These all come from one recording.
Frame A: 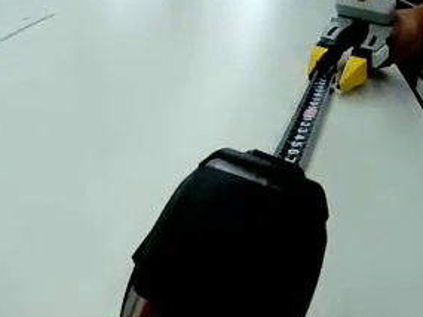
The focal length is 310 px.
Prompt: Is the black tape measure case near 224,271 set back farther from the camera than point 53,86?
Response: no

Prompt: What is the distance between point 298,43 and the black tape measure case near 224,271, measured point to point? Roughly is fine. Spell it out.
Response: forty-five centimetres

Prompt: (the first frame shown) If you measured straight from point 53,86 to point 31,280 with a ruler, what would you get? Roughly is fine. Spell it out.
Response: nineteen centimetres

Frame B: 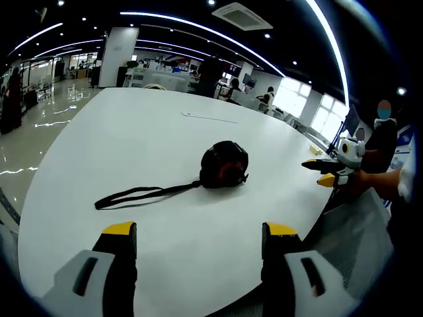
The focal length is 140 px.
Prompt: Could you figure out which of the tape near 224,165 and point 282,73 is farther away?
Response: point 282,73

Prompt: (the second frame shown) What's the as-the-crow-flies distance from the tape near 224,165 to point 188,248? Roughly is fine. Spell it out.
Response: fourteen centimetres

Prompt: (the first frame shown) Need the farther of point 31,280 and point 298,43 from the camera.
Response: point 298,43

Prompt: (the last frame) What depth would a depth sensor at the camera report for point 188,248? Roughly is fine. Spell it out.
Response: fifteen centimetres

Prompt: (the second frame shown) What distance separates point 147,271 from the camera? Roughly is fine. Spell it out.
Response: eleven centimetres

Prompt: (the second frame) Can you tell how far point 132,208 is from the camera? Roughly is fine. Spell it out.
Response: seventeen centimetres

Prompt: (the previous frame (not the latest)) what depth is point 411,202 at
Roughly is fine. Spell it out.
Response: twenty-one centimetres

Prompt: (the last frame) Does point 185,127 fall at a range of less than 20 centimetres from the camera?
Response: no

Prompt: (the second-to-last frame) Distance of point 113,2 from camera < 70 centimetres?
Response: yes

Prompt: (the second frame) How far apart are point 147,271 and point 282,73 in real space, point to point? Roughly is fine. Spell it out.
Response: seven hundred eighteen centimetres

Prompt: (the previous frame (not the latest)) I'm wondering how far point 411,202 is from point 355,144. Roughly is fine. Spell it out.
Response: seven centimetres

